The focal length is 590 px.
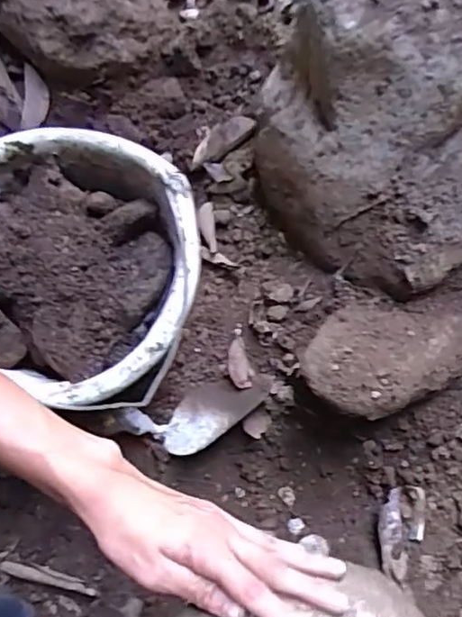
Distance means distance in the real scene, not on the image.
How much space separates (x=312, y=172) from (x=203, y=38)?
0.874ft

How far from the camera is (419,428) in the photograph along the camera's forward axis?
1.853 ft

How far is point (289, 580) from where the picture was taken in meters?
0.374

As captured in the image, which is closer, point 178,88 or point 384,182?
point 384,182

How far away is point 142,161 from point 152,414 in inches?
10.15

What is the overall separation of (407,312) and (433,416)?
10.8cm

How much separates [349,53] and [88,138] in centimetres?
23.3

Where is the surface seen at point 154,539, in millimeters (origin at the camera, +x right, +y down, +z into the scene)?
(-50, 151, 377)

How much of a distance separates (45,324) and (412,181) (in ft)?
1.114

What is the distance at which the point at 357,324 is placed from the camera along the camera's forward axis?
529mm

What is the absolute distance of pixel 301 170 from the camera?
1.890 feet

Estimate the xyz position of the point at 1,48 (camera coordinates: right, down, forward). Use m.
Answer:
(-0.273, -0.309, 0.722)

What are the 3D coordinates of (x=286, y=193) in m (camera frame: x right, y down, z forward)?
(0.058, -0.118, 0.610)

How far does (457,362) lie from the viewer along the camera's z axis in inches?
20.84

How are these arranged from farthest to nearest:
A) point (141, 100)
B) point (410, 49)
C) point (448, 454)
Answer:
point (141, 100) → point (448, 454) → point (410, 49)

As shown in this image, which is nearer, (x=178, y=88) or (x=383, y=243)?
(x=383, y=243)

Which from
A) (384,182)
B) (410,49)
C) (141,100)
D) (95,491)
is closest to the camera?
(95,491)

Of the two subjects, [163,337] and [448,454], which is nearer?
[163,337]

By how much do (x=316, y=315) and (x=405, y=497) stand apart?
7.90 inches

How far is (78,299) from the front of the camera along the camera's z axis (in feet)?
1.699

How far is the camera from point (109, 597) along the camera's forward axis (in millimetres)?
569

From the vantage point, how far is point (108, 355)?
0.530 meters

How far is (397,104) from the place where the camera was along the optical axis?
1.607 ft
